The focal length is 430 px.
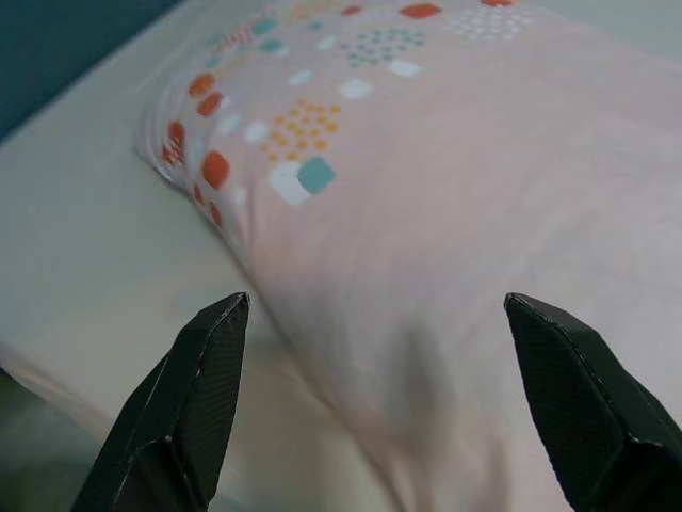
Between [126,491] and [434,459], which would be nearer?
[126,491]

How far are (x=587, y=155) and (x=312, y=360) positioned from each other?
188 mm

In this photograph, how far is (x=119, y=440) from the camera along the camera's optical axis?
65 millimetres

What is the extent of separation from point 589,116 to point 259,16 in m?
0.341

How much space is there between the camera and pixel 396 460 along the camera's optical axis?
19.2 centimetres

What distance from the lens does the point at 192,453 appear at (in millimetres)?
72

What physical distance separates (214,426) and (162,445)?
0.019 meters

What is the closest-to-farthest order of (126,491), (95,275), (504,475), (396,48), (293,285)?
(126,491) → (504,475) → (293,285) → (396,48) → (95,275)

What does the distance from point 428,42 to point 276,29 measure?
160 millimetres

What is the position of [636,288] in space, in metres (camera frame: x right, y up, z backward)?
(0.129, -0.017, -0.185)

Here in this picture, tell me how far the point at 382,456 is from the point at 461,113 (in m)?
0.199

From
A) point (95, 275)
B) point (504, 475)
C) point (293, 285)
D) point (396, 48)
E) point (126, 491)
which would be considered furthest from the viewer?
point (95, 275)

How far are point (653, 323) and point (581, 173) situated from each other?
8.6cm

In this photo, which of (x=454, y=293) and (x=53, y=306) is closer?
(x=454, y=293)

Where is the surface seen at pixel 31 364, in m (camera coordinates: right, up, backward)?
(-0.264, -0.098, -0.366)

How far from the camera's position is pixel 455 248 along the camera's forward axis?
209 mm

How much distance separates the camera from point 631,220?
0.204 meters

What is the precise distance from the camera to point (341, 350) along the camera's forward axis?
0.714ft

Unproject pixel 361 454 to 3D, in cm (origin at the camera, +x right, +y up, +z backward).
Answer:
(1.5, -13.8, -28.8)

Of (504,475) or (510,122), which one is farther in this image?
(510,122)

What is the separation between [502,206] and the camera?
21.7 centimetres

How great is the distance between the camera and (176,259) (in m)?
0.412

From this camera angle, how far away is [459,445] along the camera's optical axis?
6.82 inches
